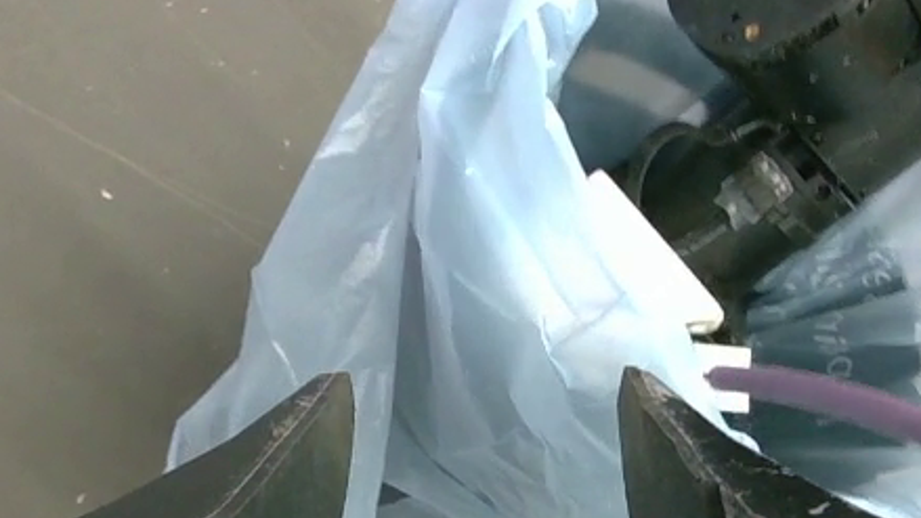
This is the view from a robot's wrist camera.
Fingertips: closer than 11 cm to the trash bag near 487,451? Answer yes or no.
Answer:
Yes
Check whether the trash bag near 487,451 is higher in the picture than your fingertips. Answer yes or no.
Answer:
No
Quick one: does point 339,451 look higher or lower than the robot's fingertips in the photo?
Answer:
Lower
